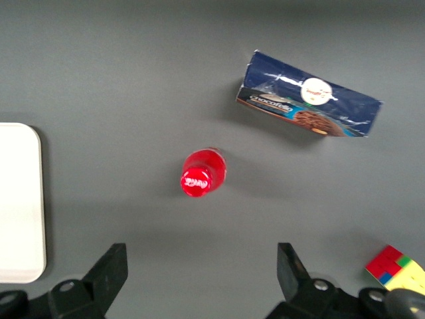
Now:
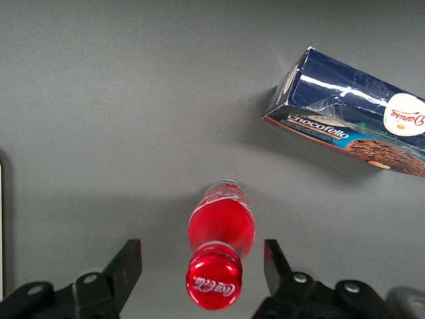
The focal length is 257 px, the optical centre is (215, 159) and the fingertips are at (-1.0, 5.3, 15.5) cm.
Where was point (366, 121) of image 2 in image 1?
[291, 96]
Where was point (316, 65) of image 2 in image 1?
[260, 61]
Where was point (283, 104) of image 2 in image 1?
[241, 87]
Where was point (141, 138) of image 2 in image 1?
[146, 117]
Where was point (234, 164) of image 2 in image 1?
[216, 135]
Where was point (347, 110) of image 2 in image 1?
[281, 89]
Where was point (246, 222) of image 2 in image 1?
[222, 167]
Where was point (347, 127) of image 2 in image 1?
[286, 102]
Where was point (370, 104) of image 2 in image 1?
[293, 85]
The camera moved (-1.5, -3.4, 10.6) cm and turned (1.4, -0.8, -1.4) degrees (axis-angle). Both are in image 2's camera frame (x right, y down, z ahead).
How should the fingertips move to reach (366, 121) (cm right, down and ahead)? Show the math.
Match in image 1: (291, 96)
Lens distortion: small
With the camera's turn undone = (291, 96) rotated by (-1.4, 0.8, 1.4) degrees = (296, 104)
Shift in x = 296 - 366 = -70 px
Pixels from centre = 296 - 215 = 81 px
Depth = (focal length * move right - pixels from centre * move ahead) / shift = (257 * (-1.5) - 81 * 10.6) / (-70) = (-385.5 - 858.6) / (-70) = -1244.1 / (-70) = 17.8 cm
Right of the camera = (x - centre x) * depth / focal length = (366 - 215) * 17.8 / 257 = 10.5 cm
Down from the camera = (y - centre y) * depth / focal length = (121 - 159) * 17.8 / 257 = -2.6 cm
Offset = (right, down, depth) - fingertips = (10.5, -2.6, 17.8) - (-1.0, 5.3, 15.5) = (11.5, -7.9, 2.3) cm
Between the fingers? no
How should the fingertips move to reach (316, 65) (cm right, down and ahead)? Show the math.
Match in image 1: (260, 61)
Lens distortion: small
With the camera's turn undone = (260, 61) rotated by (-1.4, 0.8, 1.4) degrees = (266, 69)
Shift in x = 266 - 316 = -50 px
Pixels from centre = 266 - 215 = 51 px
Depth = (focal length * move right - pixels from centre * move ahead) / shift = (257 * (-1.5) - 51 * 10.6) / (-50) = (-385.5 - 540.6) / (-50) = -926.1 / (-50) = 18.5 cm
Right of the camera = (x - centre x) * depth / focal length = (316 - 215) * 18.5 / 257 = 7.3 cm
Down from the camera = (y - centre y) * depth / focal length = (65 - 159) * 18.5 / 257 = -6.8 cm
Offset = (right, down, depth) - fingertips = (7.3, -6.8, 18.5) - (-1.0, 5.3, 15.5) = (8.3, -12.1, 3.0) cm
Between the fingers? no
